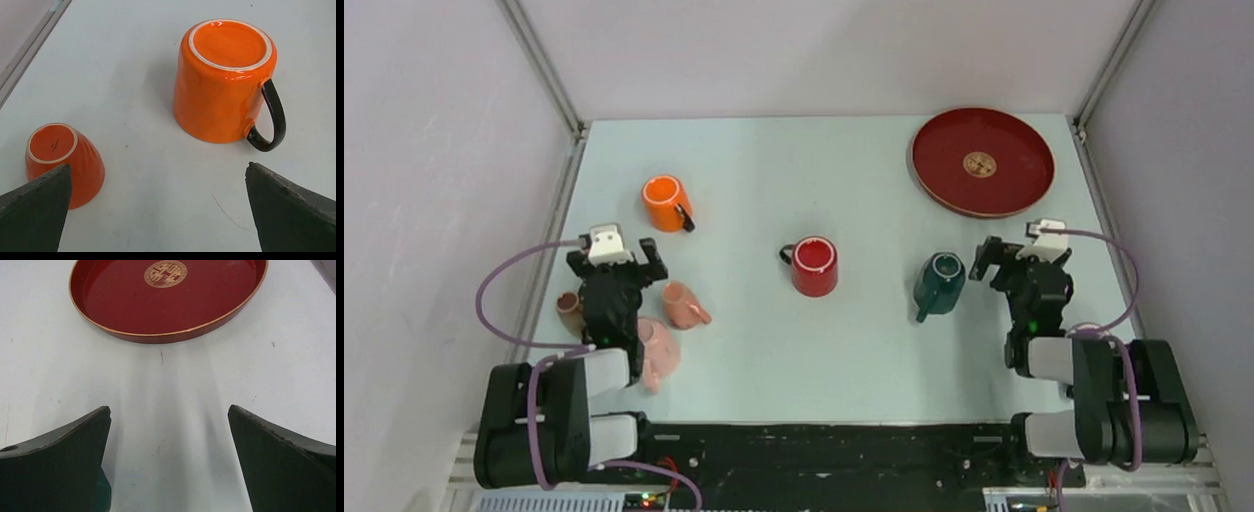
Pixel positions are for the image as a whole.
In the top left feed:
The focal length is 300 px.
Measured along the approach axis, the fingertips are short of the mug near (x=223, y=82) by 99 mm.
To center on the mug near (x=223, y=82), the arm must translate right.
